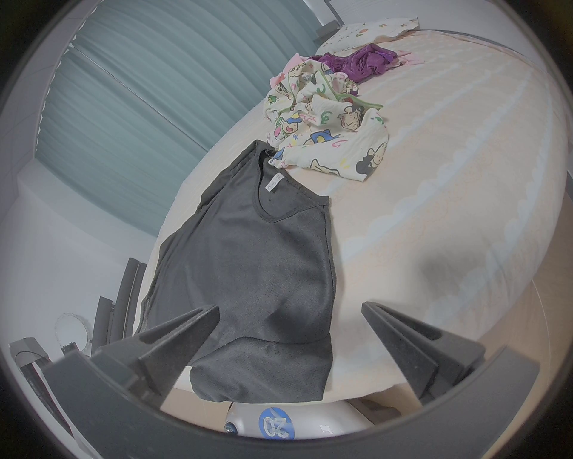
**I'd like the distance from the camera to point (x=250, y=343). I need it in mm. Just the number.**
121

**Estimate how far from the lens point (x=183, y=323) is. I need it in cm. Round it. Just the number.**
6

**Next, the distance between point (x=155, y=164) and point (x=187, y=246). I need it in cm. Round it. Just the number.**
172

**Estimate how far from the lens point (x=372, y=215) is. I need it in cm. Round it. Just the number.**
13

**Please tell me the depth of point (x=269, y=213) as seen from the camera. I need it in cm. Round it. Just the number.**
20

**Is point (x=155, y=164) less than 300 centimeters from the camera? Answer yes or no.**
yes

